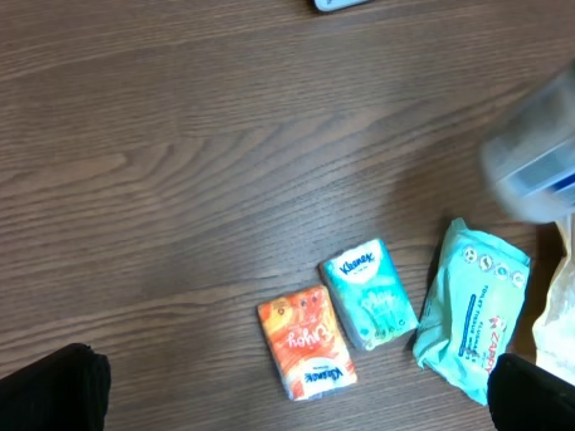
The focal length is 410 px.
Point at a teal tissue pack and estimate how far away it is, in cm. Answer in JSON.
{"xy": [360, 274], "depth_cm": 30.2}
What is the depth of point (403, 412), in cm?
31.9
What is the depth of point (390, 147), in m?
0.353
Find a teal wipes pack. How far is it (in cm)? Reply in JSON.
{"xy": [474, 299], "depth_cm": 31.3}
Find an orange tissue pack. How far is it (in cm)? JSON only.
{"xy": [298, 318], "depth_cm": 29.3}
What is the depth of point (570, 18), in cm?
39.1
